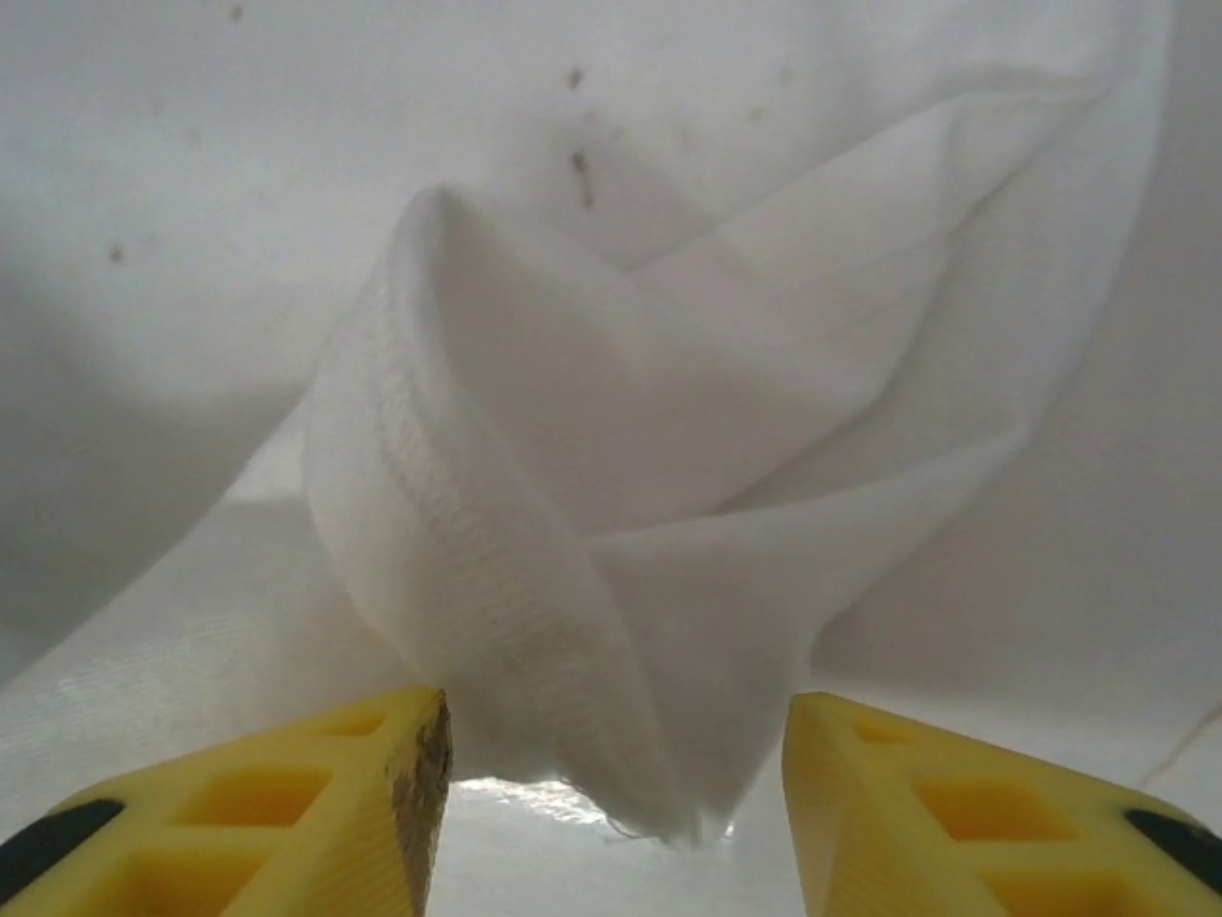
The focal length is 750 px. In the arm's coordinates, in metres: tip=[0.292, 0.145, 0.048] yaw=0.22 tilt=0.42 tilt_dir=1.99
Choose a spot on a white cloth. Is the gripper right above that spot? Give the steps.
White cloth: pixel (596, 472)
Going straight down, the gripper lands at: (618, 726)
Error right in the image ≈ -0.006 m
Error up in the image ≈ 0.030 m
Image right, in the arm's axes = (cos(yaw), sin(yaw)) = (cos(0.22), sin(0.22)) = (0.976, 0.218)
Image up, in the arm's axes = (-sin(yaw), cos(yaw)) = (-0.218, 0.976)
Move = error right × image right + error up × image up = -0.006 × (0.976, 0.218) + 0.030 × (-0.218, 0.976) = (-0.012, 0.028) m
Goal = tip + move = (0.292, 0.145) + (-0.012, 0.028) = (0.280, 0.173) m
Length of the move = √((-0.012)² + 0.028²) = 0.030 m
Lined up (within 0.02 m)? 0.030 ≥ 0.02, so no
